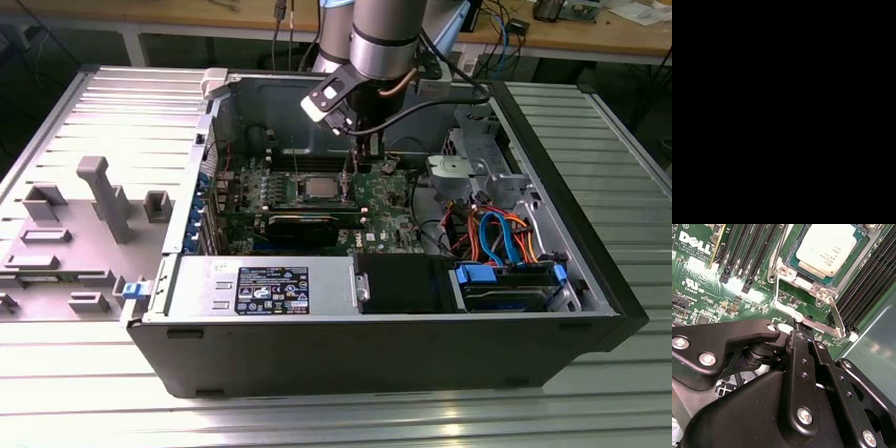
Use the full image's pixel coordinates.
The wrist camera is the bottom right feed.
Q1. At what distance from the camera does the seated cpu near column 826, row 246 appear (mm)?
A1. About 162 millimetres.

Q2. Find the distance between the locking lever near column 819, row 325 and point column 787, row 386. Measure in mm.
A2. About 95 millimetres.

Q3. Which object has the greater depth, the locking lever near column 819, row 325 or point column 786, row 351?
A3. The locking lever near column 819, row 325.

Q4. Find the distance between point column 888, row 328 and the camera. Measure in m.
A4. About 0.191 metres.

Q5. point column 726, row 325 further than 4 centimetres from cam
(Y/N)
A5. Y.

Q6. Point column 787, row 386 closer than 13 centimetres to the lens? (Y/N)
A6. Y.

